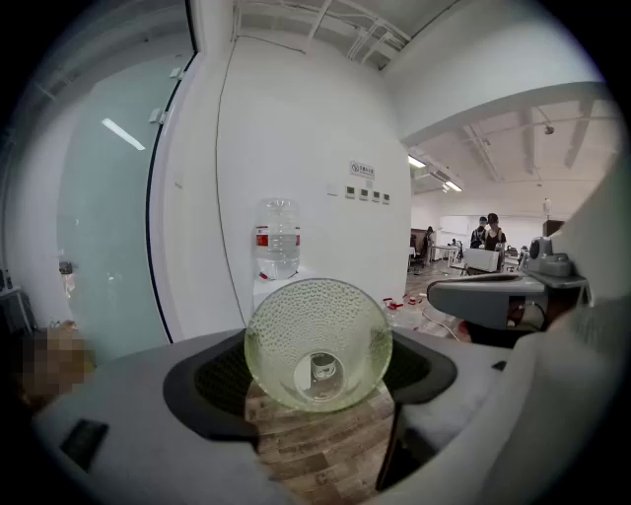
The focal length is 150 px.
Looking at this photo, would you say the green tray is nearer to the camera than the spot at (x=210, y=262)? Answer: Not in the image.
